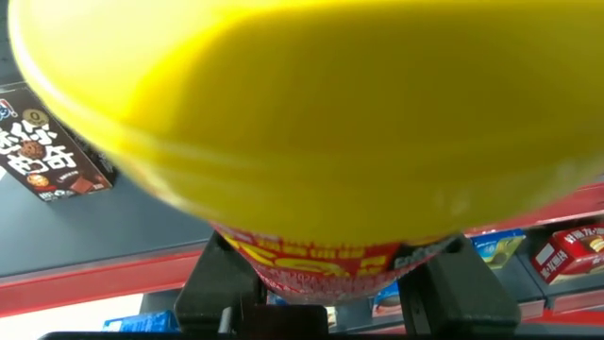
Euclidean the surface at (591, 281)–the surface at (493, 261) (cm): 22.1
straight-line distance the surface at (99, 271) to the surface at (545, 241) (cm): 77.4
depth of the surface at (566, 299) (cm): 64.1
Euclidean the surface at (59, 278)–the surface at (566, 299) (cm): 87.9
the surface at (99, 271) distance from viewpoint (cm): 31.1
